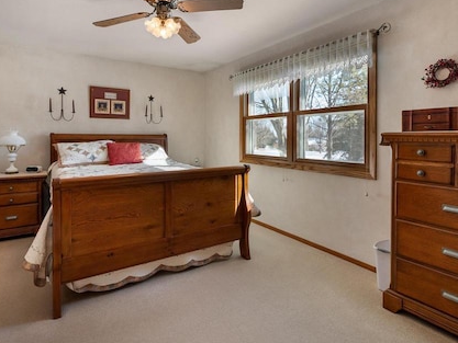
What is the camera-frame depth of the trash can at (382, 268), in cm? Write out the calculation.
Edges: (382, 240), (382, 291)
True size across the line of sight: about 37.8 cm
Apparent size = 291 - 240 = 51 px
Focal length: about 290 px
Depth = focal length * true size / apparent size = 290 * 37.8 / 51 = 214.9 cm
